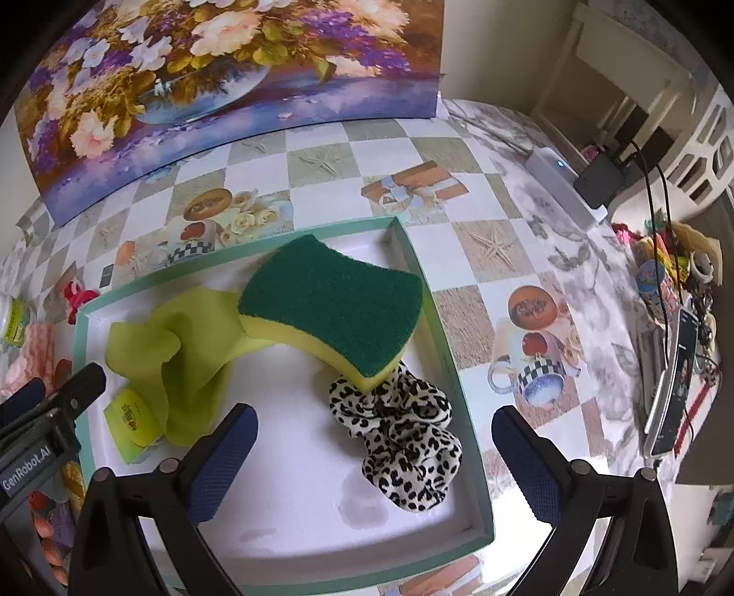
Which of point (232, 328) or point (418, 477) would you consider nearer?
point (418, 477)

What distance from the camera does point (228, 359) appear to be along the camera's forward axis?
154 mm

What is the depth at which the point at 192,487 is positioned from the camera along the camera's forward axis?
0.06m

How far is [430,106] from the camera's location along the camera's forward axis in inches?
10.61

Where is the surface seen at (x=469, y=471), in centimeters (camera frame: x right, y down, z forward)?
(6.1, 9.3, 15.2)

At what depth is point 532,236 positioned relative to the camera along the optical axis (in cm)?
23.5

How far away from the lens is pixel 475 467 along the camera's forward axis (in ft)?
0.48

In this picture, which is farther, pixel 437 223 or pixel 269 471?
pixel 437 223

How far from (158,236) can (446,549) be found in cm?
35.5

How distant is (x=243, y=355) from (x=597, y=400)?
0.962 ft

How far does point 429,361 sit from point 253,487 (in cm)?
14.4

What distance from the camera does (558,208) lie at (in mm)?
255

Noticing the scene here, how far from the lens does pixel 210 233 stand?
0.21m

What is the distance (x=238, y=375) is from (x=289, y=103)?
288mm

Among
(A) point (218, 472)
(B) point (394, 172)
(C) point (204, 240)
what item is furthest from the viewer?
(B) point (394, 172)

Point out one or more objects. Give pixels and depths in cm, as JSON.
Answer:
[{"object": "leopard scrunchie", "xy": [404, 440], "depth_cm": 13.7}]

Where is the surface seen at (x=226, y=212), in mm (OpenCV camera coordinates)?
(-131, -99, 216)

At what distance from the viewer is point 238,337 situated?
162mm
